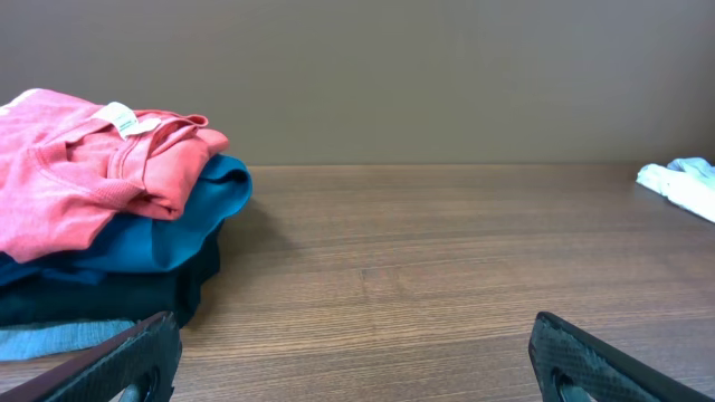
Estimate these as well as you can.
What planar nudge makes the fingers point straight at the cloth at <30, 341>? 0.245 meters left, then 0.140 meters down.
What forward distance along the tool axis separates the fingertips from the cloth at <30, 341>? 0.125 meters.
How far ahead along the tool axis is the fabric at <130, 296> from the TCP? 0.133 meters.
How far does the fabric at <130, 296> sit to either side of the jaws? 0.165 meters left.
